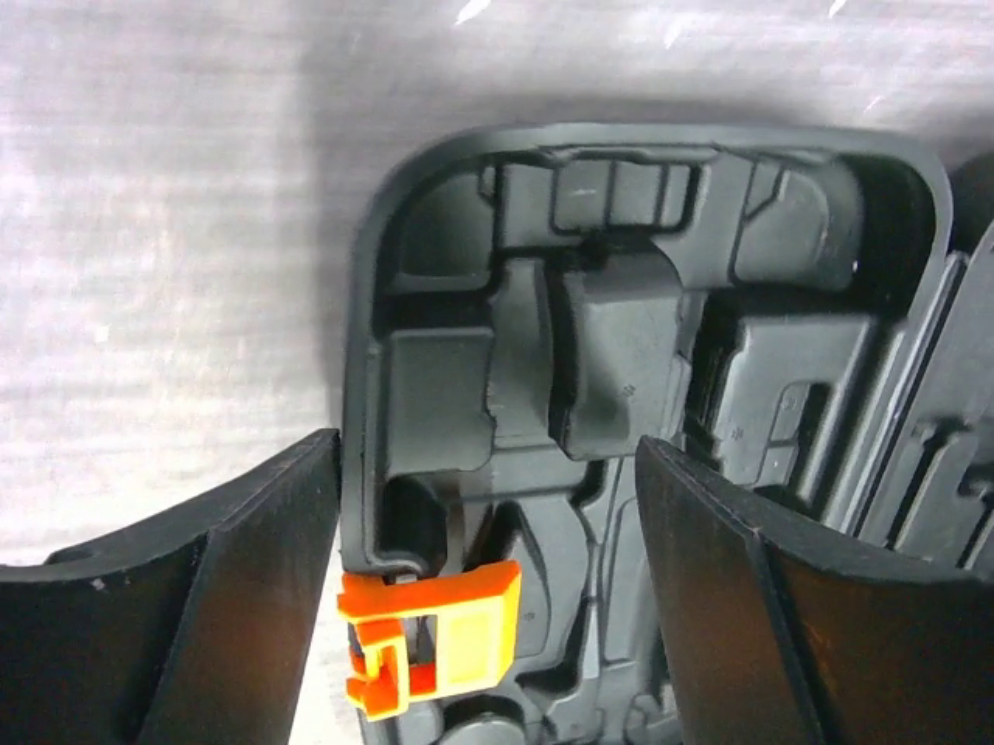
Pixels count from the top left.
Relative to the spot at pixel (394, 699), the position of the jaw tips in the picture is higher.
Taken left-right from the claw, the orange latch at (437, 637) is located 1.3 cm left.
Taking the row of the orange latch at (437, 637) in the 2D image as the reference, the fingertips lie above it.
